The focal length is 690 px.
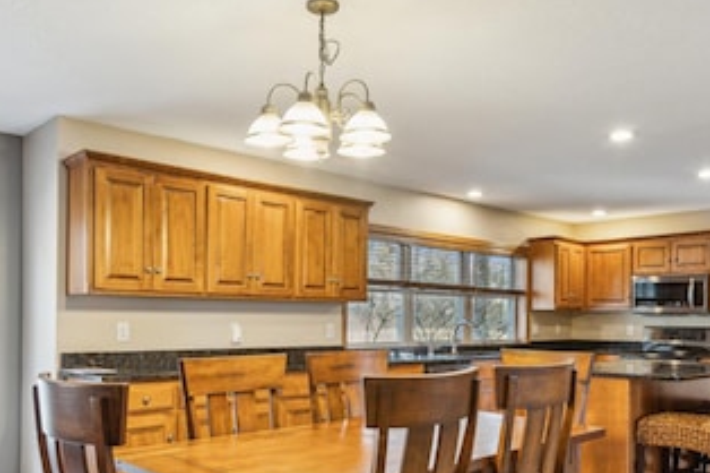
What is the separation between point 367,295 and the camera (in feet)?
17.7

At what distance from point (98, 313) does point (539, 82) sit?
2834 millimetres

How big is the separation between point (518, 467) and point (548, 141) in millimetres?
2792

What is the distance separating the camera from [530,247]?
24.4 ft

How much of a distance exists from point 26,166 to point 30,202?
0.27 metres

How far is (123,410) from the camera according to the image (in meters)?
1.55

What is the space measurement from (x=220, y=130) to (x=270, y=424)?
6.99 feet

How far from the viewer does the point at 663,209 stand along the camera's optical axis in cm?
714

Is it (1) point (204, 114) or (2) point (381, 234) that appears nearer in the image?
(1) point (204, 114)

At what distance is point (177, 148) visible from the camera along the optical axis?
4.66 m

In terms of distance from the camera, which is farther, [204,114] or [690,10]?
[204,114]

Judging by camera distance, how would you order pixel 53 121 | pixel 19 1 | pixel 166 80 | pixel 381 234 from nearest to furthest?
pixel 19 1 < pixel 166 80 < pixel 53 121 < pixel 381 234

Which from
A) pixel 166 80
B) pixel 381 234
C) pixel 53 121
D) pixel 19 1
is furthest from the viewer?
pixel 381 234

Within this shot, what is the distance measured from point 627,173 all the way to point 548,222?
2.43m

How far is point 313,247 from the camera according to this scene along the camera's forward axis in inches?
196

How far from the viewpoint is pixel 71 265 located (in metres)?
4.03

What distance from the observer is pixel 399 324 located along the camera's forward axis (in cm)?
614

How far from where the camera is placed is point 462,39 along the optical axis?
3011 mm

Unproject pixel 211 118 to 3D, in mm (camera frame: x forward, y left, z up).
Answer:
(4161, 843, 667)

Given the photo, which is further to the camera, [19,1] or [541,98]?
[541,98]

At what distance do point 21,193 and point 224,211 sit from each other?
52.9 inches

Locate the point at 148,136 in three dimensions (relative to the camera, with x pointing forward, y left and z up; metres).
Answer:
(4.53, 1.33, 0.61)

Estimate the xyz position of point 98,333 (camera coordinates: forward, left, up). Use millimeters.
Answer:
(4147, 1569, -606)
